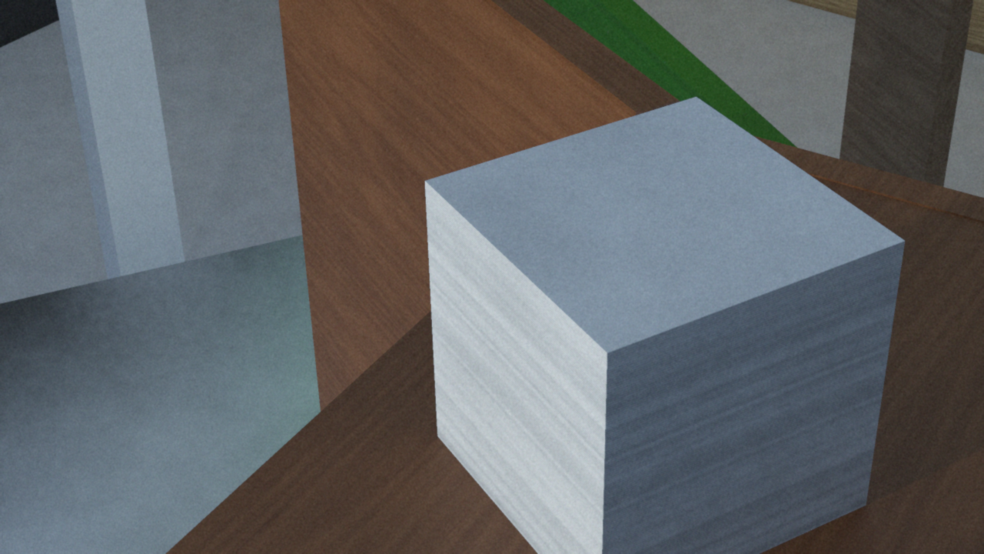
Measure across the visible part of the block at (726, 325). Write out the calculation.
Real size ≈ 7.6 cm
Opposite edges: (432, 340), (893, 317)
Apparent size = √((893 − 432)² + (340 − 317)²) = 462 px
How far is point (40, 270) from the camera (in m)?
2.612
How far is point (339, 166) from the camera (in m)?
0.587
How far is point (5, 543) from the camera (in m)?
0.958
